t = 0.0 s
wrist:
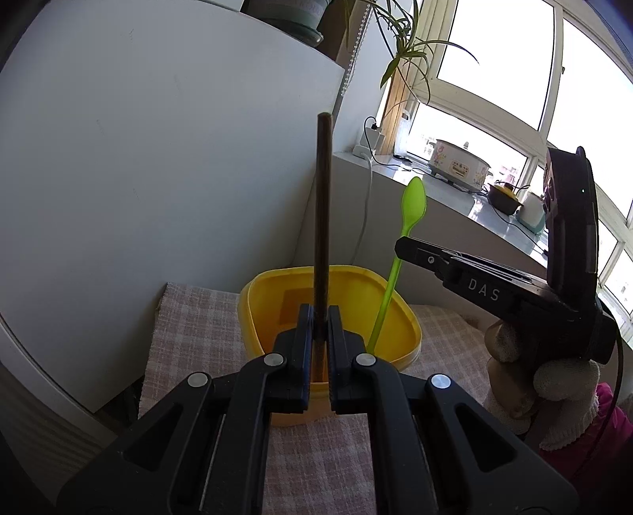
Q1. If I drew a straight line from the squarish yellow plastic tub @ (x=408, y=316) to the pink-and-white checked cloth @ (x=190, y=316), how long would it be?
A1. 267 mm.

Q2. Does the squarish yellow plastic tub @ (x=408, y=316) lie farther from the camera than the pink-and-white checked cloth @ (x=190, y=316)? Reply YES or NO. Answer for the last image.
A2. NO.

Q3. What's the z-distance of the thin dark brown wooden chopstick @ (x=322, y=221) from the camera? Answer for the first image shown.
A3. 88 mm.

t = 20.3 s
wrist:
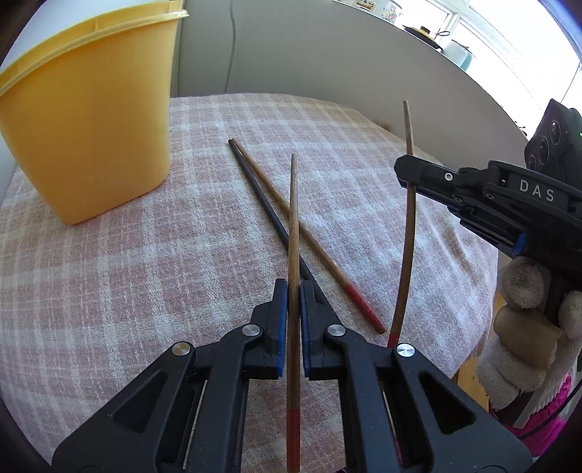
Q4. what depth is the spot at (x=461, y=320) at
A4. 170 mm.

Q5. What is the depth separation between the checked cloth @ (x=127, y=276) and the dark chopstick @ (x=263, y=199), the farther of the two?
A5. 62 mm.

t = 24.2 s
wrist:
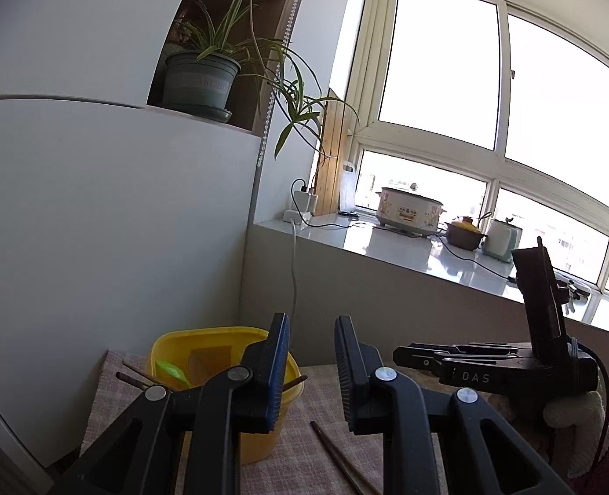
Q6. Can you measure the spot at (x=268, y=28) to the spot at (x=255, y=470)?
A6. 820 mm.

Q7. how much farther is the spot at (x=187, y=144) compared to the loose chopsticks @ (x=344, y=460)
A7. 124 mm.

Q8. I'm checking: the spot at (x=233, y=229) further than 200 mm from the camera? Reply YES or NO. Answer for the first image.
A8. YES.

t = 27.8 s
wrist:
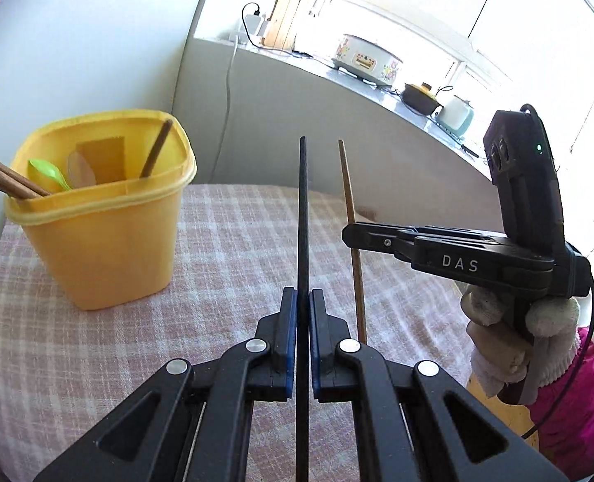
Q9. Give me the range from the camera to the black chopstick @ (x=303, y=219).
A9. 146 mm.

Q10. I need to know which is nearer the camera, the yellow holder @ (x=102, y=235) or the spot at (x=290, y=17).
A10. The yellow holder @ (x=102, y=235).

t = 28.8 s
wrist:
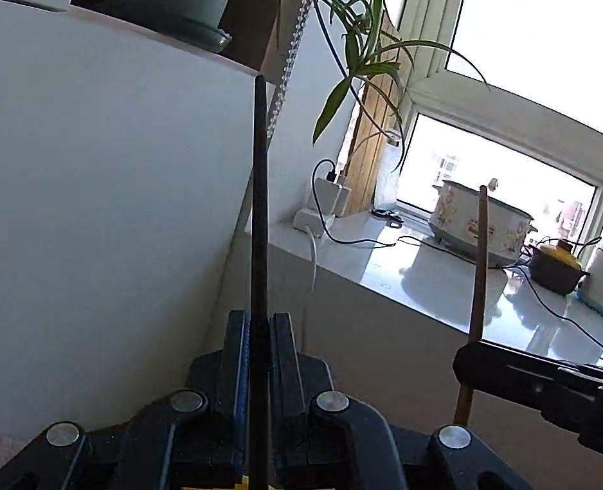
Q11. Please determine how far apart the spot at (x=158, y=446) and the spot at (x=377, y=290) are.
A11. 431 mm.

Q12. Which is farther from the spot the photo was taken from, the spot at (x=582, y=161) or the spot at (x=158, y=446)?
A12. The spot at (x=582, y=161).

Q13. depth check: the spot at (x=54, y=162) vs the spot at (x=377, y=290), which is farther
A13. The spot at (x=377, y=290).

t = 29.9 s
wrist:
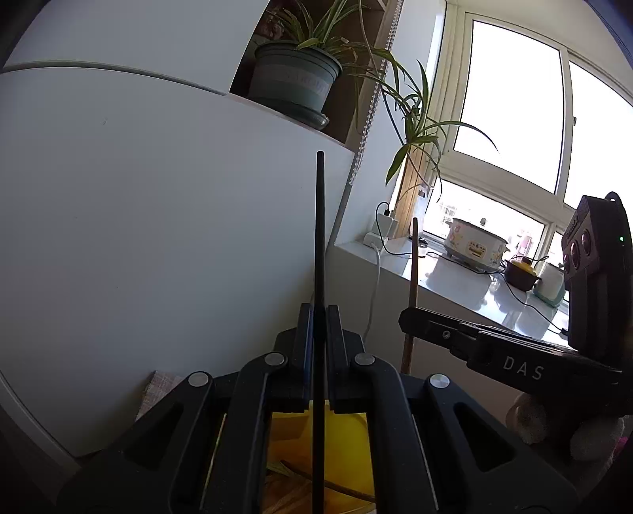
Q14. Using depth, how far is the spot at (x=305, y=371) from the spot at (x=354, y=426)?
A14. 169 mm.

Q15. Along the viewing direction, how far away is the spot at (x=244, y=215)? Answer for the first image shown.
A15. 395 mm.

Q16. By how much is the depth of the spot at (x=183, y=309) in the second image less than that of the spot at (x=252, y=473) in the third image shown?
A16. 107 mm.

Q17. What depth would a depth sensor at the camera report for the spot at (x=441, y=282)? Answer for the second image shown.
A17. 188 mm.

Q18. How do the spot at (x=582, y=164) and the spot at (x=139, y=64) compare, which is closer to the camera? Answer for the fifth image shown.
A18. The spot at (x=139, y=64).

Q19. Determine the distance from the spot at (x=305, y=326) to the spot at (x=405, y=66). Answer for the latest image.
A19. 656 mm.

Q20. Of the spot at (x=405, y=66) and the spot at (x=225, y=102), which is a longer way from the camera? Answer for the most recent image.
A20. The spot at (x=405, y=66).

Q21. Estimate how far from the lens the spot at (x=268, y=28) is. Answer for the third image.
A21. 486 mm.

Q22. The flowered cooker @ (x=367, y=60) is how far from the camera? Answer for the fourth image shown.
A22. 671 mm.

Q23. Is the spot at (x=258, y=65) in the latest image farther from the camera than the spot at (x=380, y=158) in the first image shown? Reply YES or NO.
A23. NO.

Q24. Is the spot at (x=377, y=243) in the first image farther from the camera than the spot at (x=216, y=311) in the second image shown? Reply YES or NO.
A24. YES.

